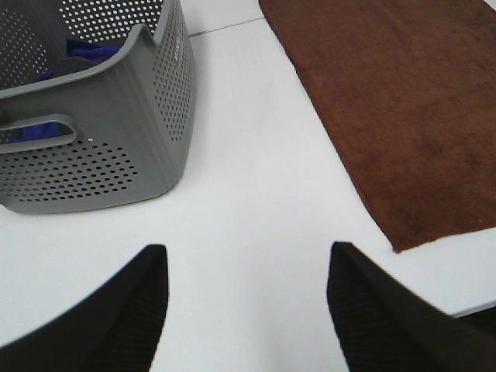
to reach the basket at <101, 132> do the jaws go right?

no

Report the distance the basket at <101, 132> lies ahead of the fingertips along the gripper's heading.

Approximately 24.9 cm.

